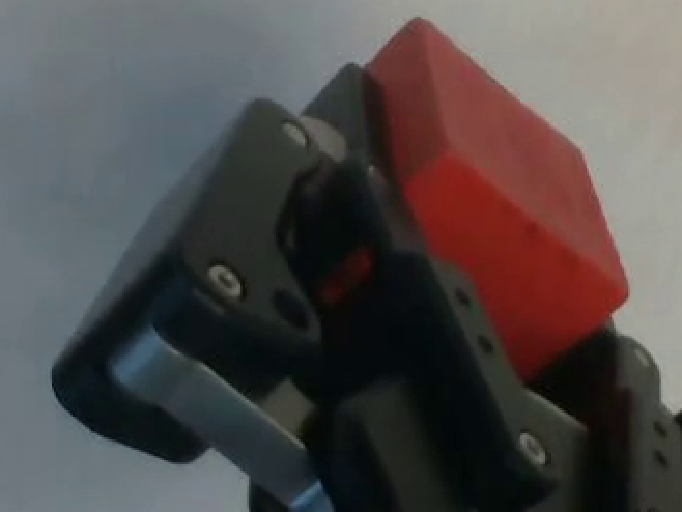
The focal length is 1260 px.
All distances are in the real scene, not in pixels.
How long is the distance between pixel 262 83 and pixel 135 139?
45 mm

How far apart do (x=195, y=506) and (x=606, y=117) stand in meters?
0.23

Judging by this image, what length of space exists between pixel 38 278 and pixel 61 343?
0.101 feet

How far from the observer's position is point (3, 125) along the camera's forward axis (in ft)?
1.30

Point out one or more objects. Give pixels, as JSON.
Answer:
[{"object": "red cube", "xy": [496, 214]}]

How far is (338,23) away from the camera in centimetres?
37.7

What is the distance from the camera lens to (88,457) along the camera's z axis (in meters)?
0.49

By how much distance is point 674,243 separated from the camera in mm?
434

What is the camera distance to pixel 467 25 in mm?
379

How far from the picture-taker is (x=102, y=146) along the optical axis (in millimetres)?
401

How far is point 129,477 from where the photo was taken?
0.50 meters

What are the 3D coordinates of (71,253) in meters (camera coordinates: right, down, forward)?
(-0.092, -0.001, 0.428)

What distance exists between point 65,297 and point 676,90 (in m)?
0.21

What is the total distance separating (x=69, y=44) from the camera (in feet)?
1.24

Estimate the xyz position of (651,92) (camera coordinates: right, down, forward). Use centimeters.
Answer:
(9.4, -4.9, 39.6)
